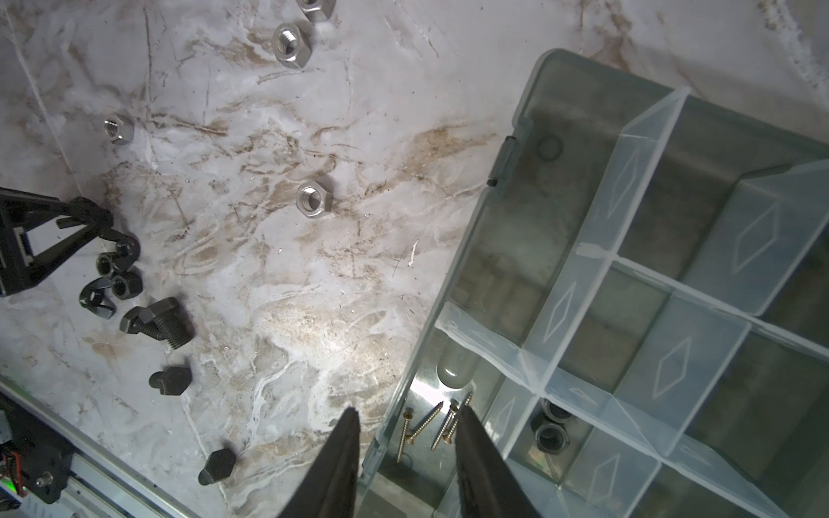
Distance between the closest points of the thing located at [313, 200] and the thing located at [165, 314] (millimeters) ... 146
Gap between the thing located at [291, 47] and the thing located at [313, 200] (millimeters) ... 81
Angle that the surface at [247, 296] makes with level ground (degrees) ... 0
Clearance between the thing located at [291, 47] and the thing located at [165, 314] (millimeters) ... 205
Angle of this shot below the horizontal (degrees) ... 77
